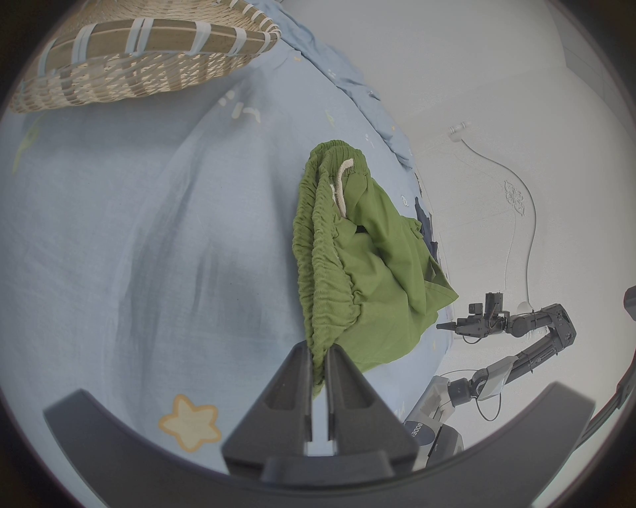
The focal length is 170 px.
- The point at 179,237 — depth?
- About 8 cm.
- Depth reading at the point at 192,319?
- About 8 cm.
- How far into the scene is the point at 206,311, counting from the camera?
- About 8 cm.
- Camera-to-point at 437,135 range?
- About 100 cm.
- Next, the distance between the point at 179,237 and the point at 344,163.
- About 15 cm.
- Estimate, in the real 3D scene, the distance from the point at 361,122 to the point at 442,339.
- About 86 cm.
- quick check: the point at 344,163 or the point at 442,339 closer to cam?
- The point at 344,163.
